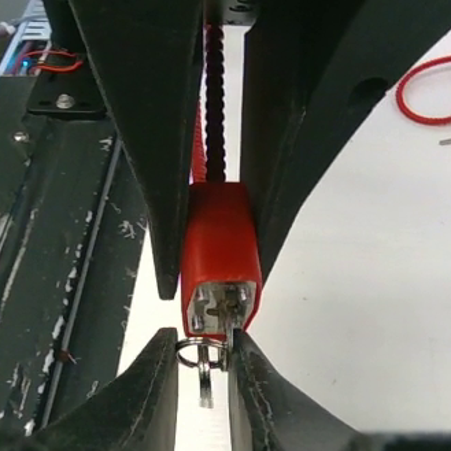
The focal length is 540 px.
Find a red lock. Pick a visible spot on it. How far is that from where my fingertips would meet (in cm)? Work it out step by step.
Where the fingertips would meet: at (203, 344), depth ≈ 14.9 cm
Red lock: at (221, 274), depth ≈ 12.6 cm
Ahead = object depth − fingertip depth = 12.6 − 14.9 = -2.3 cm
Right of the fingertips ≈ 0.4 cm
Down from the fingertips ≈ -1.9 cm
Total distance = √(ahead² + right² + down²) = √((-2.3)² + 0.4² + (-1.9)²) = 3.0 cm
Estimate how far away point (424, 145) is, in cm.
42.4
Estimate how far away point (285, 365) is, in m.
0.331
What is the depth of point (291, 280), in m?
0.364
